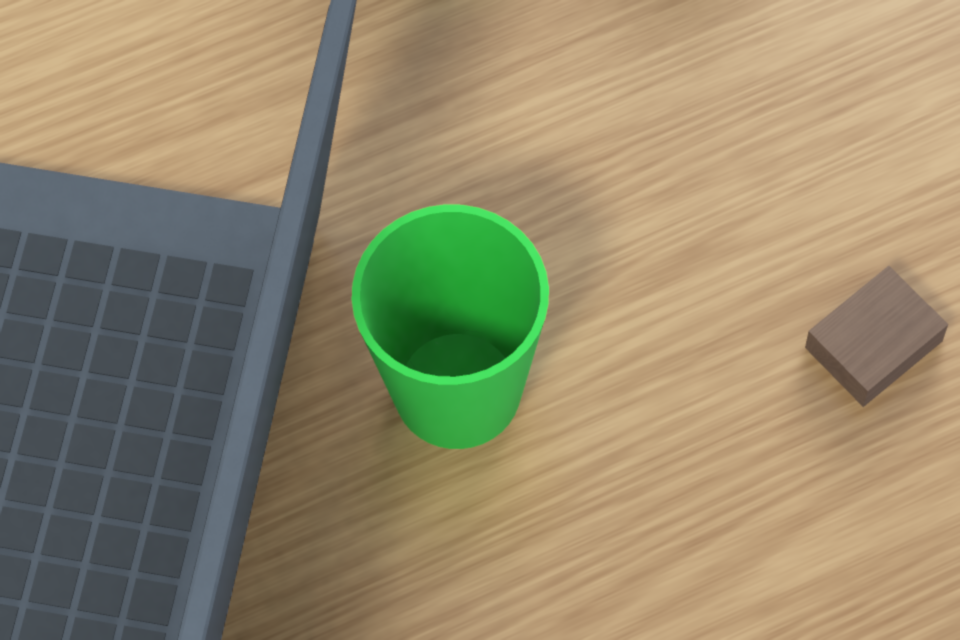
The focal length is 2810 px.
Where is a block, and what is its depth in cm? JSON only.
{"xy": [876, 336], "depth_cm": 109.1}
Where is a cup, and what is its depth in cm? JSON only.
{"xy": [452, 319], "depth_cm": 109.9}
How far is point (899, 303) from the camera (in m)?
1.096
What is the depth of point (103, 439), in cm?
108.5
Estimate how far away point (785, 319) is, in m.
1.113
